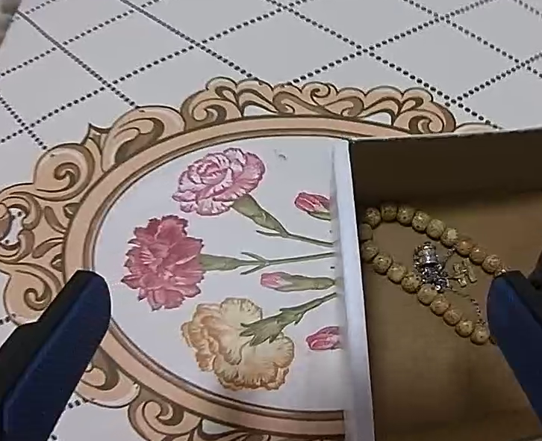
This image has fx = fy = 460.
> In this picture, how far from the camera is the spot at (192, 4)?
0.289 m.
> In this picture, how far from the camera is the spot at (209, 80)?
0.267 m.
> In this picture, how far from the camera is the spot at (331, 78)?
0.261 m.
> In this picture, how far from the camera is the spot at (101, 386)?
0.214 m.
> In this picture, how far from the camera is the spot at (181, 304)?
0.226 m.
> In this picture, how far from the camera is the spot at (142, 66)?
0.275 m.
